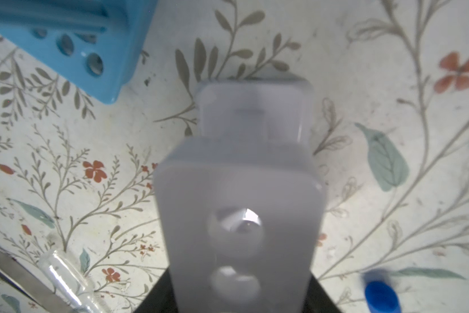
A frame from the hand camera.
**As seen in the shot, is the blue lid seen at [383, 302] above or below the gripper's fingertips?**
below

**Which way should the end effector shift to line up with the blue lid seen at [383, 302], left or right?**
right

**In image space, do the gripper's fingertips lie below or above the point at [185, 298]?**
above

